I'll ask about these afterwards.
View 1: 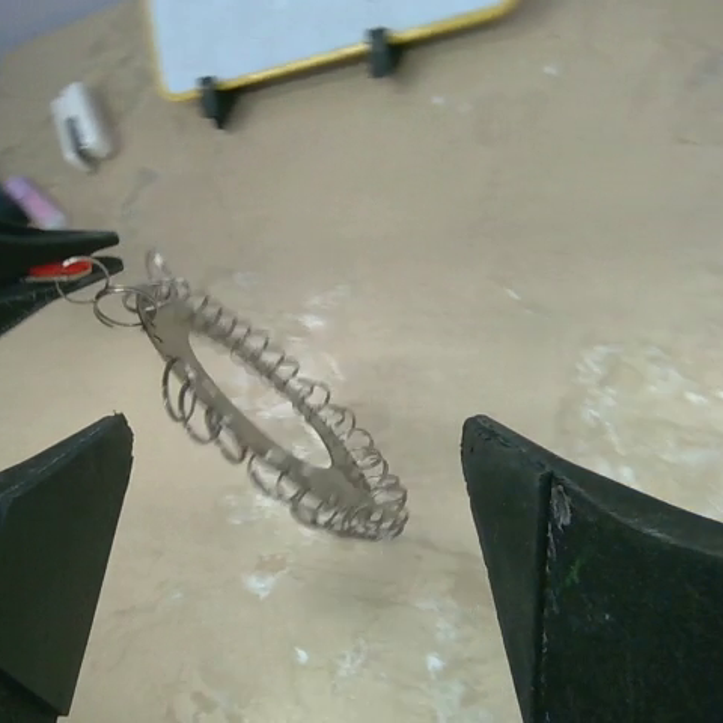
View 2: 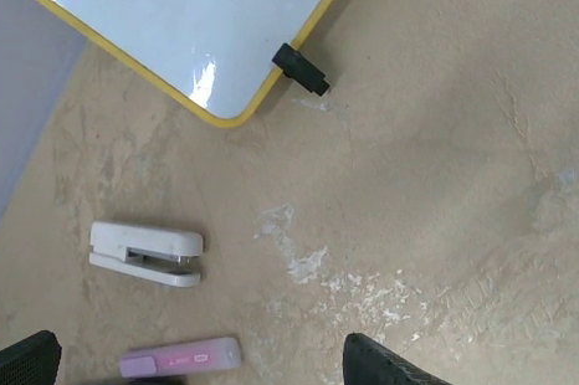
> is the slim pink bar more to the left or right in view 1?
left
